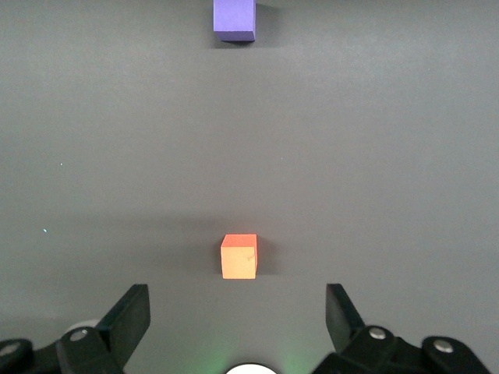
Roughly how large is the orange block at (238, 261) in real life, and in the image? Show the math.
Physical size ≈ 8.0 cm
Edges: (238, 234), (238, 278)
Apparent size = 278 − 234 = 44 px
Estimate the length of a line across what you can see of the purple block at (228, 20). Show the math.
Physical size ≈ 6.3 cm
Edges: (214, 20), (255, 20)
Apparent size = 255 − 214 = 41 px
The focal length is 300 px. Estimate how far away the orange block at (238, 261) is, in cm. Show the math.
Distance from the camera = focal length × physical size ÷ apparent size = 300 × 8.0 ÷ 44 = 54.5 cm
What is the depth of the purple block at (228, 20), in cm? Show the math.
Distance from the camera = focal length × physical size ÷ apparent size = 300 × 6.3 ÷ 41 = 46.1 cm
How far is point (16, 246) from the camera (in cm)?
62.7
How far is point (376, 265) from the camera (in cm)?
58.2
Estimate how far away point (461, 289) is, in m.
0.581
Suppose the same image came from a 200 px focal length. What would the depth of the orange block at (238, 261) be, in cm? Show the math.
Distance from the camera = focal length × physical size ÷ apparent size = 200 × 8.0 ÷ 44 = 36.4 cm
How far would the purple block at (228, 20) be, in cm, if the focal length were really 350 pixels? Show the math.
Distance from the camera = focal length × physical size ÷ apparent size = 350 × 6.3 ÷ 41 = 53.8 cm
